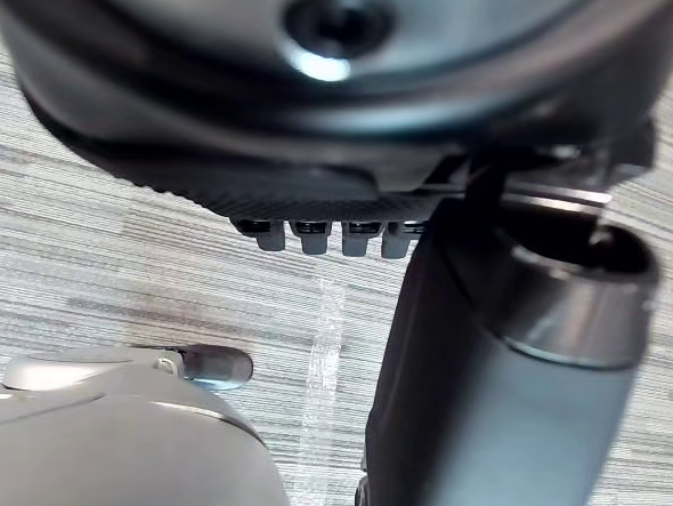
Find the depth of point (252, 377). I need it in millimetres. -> About 520 mm
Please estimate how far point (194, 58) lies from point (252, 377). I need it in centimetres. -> About 53.3 cm
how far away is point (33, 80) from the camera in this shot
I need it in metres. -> About 0.053 m
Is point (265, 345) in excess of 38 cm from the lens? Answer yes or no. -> Yes
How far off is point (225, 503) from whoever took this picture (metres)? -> About 0.124 m
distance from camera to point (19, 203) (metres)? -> About 0.492 m
